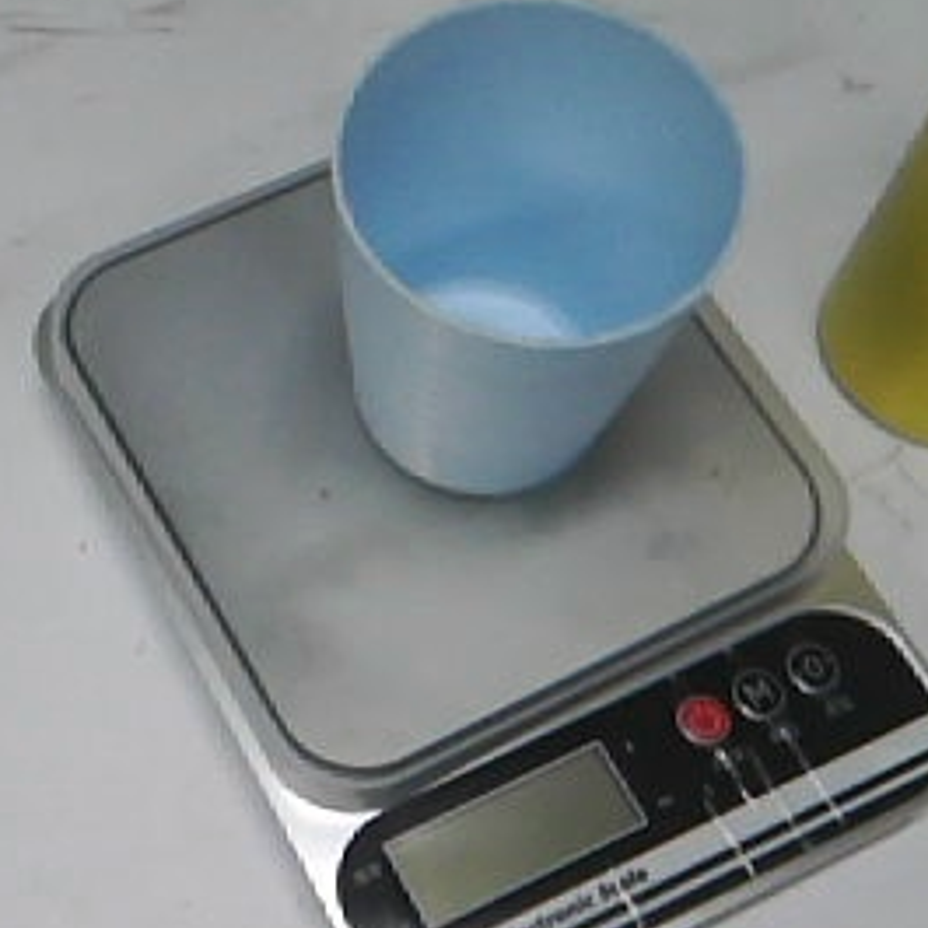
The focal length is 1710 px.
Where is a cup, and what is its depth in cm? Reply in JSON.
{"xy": [534, 152], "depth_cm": 34.9}
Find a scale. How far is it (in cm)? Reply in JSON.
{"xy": [565, 719], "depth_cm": 37.8}
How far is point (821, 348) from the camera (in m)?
0.442
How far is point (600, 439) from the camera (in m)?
0.387
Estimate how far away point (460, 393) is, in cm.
32.6
